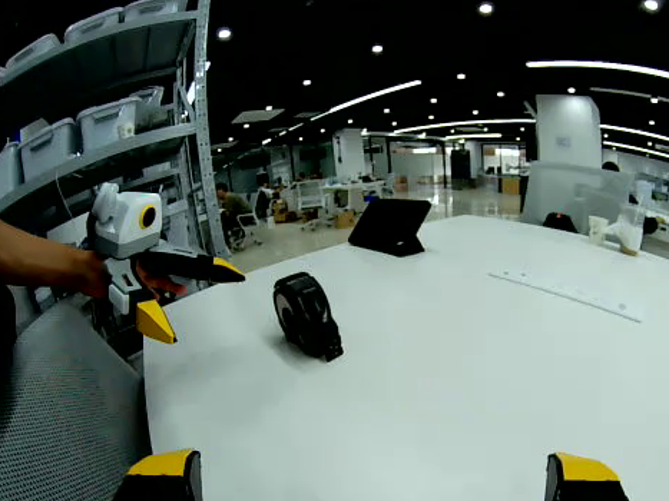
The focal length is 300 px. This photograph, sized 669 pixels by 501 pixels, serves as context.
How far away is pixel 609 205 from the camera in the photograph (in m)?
0.776

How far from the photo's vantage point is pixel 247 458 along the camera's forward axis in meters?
0.199

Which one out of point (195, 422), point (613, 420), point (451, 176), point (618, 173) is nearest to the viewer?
point (613, 420)

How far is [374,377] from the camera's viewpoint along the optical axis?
0.933ft

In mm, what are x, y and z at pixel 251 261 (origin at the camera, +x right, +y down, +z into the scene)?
(-975, 102, 3473)

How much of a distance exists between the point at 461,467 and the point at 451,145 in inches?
221.80

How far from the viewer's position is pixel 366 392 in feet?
0.864

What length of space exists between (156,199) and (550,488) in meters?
0.390

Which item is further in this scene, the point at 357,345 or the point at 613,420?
the point at 357,345

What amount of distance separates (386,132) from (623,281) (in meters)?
5.421

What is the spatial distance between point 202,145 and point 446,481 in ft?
3.731

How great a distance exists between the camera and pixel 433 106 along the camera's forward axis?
5047mm

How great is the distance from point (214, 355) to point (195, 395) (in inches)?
3.27

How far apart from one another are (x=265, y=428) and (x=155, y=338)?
0.126 m

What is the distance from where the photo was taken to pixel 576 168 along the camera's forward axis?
891mm

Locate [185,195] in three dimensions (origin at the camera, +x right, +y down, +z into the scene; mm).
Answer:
(-793, -320, 1467)

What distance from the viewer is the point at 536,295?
0.405m

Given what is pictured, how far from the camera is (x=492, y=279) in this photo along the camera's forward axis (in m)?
0.487

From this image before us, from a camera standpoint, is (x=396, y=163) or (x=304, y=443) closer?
(x=304, y=443)

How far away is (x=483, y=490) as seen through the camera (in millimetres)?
138

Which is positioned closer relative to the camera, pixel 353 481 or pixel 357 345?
pixel 353 481

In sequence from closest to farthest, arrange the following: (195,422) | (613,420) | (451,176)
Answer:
(613,420) → (195,422) → (451,176)

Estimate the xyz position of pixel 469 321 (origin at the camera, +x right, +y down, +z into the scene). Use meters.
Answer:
(0.177, 0.090, 0.363)
